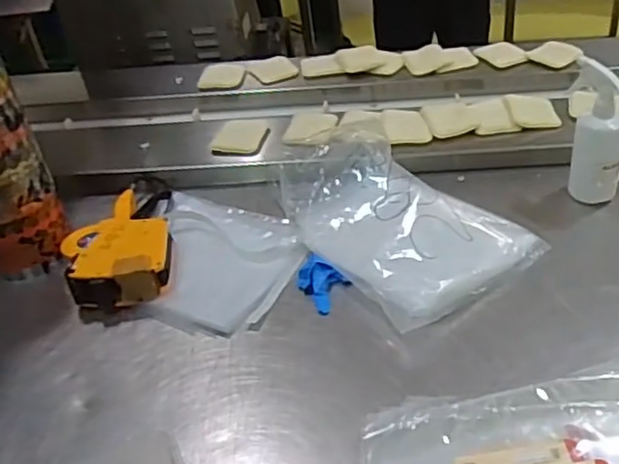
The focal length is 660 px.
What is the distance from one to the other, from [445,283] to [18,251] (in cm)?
59.9

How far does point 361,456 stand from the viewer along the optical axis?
2.285 ft

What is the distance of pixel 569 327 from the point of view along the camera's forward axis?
807 mm

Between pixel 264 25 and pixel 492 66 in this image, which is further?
pixel 264 25

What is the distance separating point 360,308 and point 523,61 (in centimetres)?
70.3

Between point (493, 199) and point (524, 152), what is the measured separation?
15.1cm

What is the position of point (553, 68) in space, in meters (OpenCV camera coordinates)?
(0.482, -0.322, 1.245)

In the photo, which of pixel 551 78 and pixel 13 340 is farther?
pixel 551 78

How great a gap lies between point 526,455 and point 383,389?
7.08 inches

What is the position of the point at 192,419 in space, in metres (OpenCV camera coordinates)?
(-0.129, 0.210, 0.767)

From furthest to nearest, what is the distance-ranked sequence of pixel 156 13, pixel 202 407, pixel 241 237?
pixel 156 13 > pixel 241 237 > pixel 202 407

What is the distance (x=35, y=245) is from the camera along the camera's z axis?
960 mm

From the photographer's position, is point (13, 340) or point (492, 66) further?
point (492, 66)

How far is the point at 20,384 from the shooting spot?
2.742 ft

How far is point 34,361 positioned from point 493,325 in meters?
0.58

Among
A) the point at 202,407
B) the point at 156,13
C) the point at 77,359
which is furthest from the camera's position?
the point at 156,13

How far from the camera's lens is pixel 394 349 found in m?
0.81

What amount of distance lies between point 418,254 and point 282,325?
200 mm

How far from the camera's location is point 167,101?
1.35m

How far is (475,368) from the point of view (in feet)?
2.57

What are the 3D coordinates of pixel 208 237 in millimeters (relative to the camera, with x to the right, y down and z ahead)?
(-149, 8, 1008)

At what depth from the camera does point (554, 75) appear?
4.094 feet

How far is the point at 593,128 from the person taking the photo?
0.92 metres
